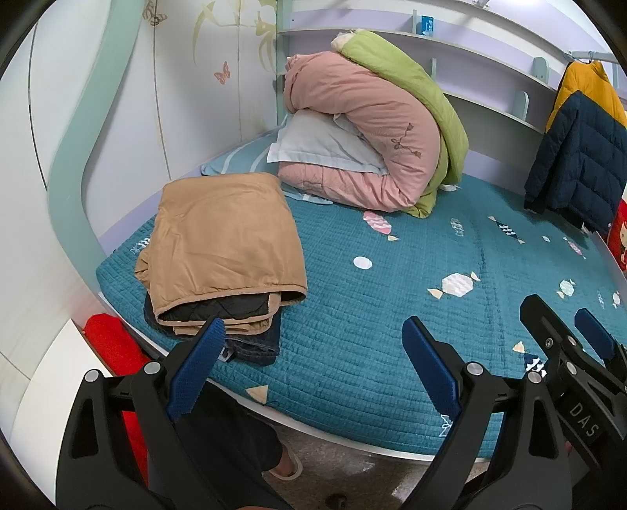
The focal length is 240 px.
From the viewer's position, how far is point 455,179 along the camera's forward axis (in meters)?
0.710

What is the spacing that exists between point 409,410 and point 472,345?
0.188 m

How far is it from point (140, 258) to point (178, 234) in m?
0.088

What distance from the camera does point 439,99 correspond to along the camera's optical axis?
0.583 metres

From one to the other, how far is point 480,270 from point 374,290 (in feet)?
1.054

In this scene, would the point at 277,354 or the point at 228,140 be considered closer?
the point at 277,354

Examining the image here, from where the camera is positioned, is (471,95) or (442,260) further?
(471,95)

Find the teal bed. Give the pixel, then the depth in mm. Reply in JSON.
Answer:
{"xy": [392, 314], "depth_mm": 431}

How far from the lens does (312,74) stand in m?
0.558

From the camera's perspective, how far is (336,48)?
517 millimetres

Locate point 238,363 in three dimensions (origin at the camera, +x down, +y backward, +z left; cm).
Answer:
(17.6, -34.3, 12.0)

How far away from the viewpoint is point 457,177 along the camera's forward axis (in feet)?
2.283

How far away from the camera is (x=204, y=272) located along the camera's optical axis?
0.293 metres

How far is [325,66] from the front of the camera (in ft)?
1.761

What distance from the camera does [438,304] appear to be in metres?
0.445

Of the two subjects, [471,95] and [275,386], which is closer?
[275,386]

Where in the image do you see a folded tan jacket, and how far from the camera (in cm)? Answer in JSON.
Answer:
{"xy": [223, 239], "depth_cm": 31.8}

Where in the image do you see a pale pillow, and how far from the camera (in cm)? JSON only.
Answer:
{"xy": [318, 141], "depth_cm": 64.5}

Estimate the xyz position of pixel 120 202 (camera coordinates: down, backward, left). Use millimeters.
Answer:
(-138, -495, 527)

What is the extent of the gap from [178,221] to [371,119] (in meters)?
0.531
